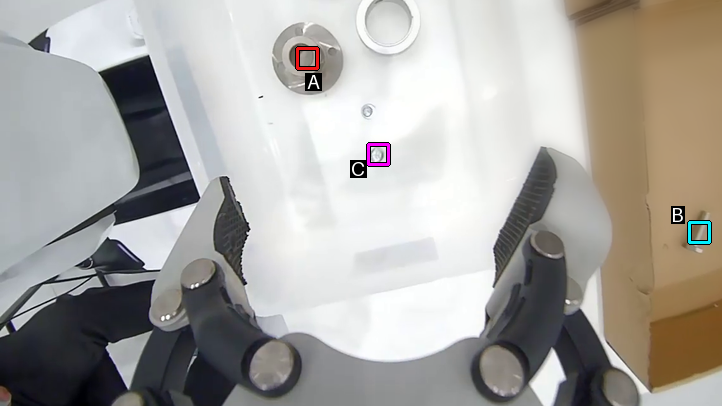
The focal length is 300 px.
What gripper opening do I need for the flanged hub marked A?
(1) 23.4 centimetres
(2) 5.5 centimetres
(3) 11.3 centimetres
2
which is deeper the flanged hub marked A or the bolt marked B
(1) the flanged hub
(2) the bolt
2
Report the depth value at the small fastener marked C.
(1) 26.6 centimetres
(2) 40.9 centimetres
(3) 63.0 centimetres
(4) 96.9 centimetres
1
